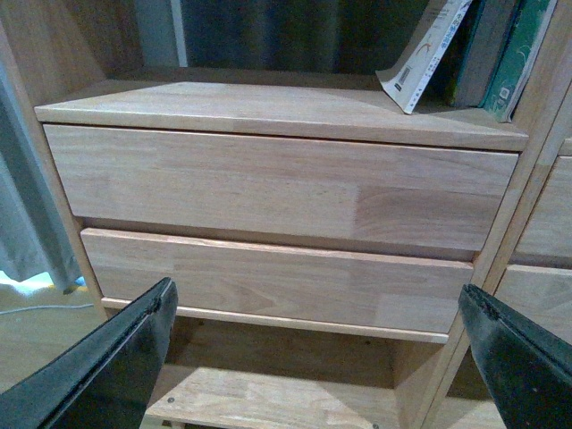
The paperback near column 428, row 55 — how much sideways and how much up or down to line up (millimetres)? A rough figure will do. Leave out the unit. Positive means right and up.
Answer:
153, 29
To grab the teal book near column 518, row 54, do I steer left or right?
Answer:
right
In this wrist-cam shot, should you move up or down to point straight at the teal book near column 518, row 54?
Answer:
up
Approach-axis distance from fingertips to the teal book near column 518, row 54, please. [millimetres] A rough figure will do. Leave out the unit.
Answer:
337
